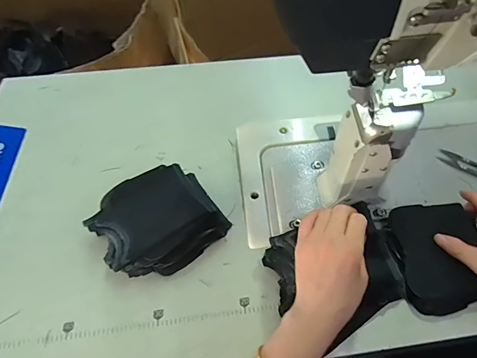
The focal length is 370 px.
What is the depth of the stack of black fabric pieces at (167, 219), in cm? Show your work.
Edges: (105, 264), (204, 188)
Physical size ≈ 15.8 cm
Size in pixels = √((204 − 105)² + (264 − 188)²) = 125 px
Distance = focal length × physical size / size in pixels = 370 × 15.8 / 125 = 46.8 cm
